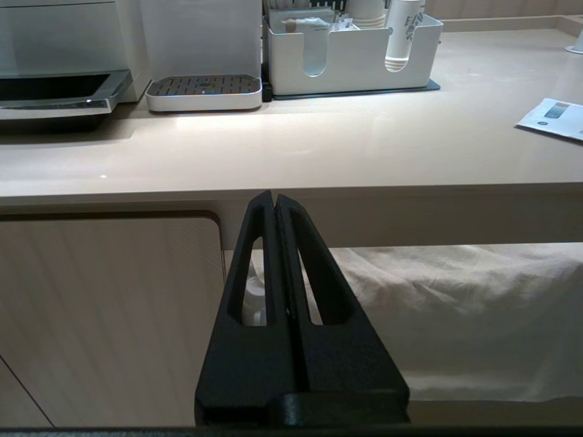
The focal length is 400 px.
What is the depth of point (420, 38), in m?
0.637
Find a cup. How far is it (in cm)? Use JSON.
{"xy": [400, 49], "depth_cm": 64.8}
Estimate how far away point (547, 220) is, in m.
0.487
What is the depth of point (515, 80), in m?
0.711
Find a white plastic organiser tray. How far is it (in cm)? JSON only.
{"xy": [354, 71], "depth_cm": 65.9}
